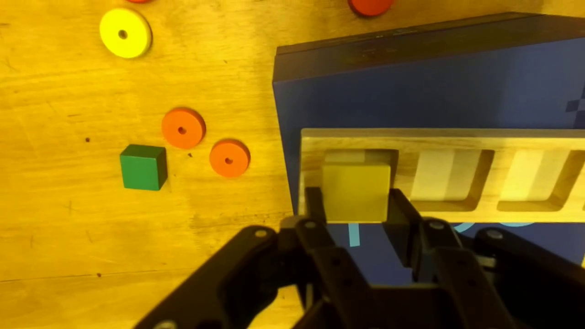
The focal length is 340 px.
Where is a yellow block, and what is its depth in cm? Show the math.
Location: (357, 193)
Edges: (322, 193), (388, 193)
Apparent span = 388 − 322 = 66 px
True span ≈ 3.1 cm
Distance = focal length × true span ÷ apparent span = 340 × 3.1 ÷ 66 = 16.0 cm
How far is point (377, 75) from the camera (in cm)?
16.7
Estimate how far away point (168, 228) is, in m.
0.35
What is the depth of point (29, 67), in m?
0.28
